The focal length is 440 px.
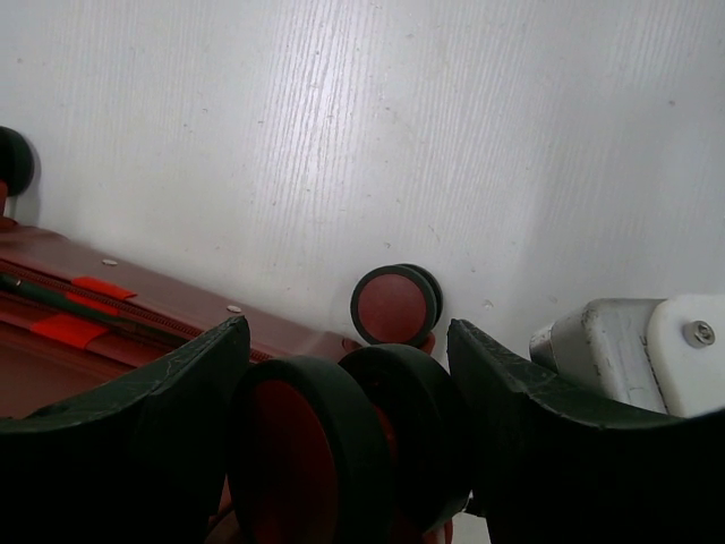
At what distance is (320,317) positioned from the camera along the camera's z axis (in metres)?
0.339

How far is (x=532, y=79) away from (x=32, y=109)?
14.90 inches

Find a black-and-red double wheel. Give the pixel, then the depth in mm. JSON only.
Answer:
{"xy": [339, 442], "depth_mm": 97}

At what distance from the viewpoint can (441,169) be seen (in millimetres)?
313

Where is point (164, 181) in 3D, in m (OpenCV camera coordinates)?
(-0.155, -0.074, 0.340)

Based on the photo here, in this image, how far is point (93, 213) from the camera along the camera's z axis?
1.150ft

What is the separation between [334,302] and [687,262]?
9.73 inches

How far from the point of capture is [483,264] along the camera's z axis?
31.8cm

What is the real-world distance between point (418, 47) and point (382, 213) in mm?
117

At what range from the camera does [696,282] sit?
300mm

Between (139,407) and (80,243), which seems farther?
(80,243)

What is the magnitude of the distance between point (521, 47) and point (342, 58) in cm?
12.2

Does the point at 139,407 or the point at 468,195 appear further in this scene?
the point at 468,195

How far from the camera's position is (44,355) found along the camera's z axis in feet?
0.828

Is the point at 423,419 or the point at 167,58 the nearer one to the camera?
the point at 423,419

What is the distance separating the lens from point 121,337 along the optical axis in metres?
0.271

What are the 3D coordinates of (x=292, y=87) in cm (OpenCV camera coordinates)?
(-5.3, -13.7, 31.8)

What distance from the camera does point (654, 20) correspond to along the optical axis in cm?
28.3
